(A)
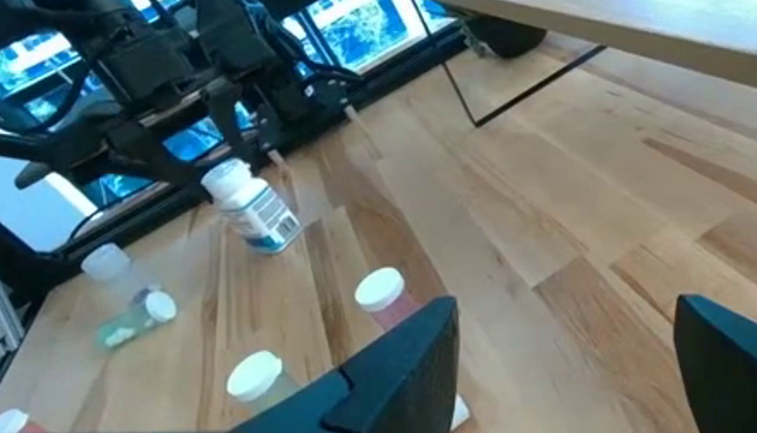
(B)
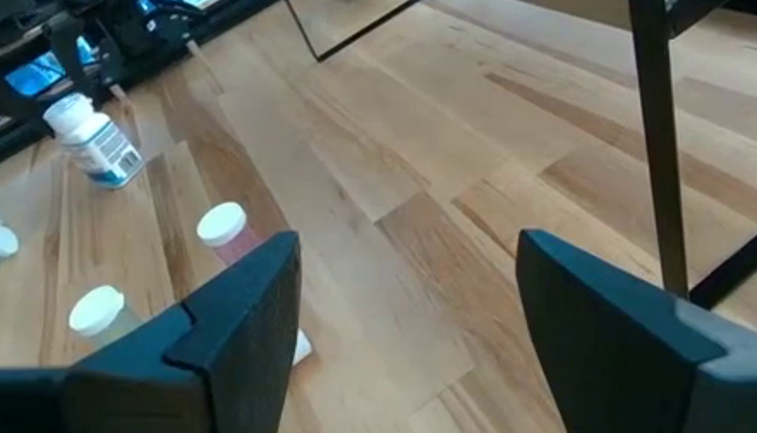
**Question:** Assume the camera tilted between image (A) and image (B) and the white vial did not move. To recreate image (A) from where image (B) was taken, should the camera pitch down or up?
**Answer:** up

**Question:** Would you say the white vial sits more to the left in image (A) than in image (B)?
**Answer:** no

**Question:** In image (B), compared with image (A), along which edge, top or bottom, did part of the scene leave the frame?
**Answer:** top

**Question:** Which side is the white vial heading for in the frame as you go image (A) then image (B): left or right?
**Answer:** left

